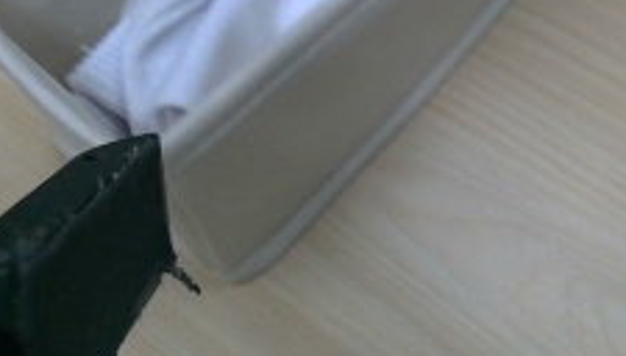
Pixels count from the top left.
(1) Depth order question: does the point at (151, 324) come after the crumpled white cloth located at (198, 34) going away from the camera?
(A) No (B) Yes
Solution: (B) Yes
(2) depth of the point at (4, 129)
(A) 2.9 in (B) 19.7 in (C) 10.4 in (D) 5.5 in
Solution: (C) 10.4 in
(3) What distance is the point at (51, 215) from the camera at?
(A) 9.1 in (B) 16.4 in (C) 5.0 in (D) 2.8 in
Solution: (D) 2.8 in
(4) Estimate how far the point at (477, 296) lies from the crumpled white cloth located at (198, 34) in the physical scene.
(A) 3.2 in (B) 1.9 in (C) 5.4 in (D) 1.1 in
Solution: (C) 5.4 in
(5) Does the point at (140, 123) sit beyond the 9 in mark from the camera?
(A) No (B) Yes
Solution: (A) No
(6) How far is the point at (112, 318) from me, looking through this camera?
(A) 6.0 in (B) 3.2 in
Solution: (B) 3.2 in
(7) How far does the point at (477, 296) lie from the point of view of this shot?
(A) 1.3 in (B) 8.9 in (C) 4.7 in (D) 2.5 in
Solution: (B) 8.9 in
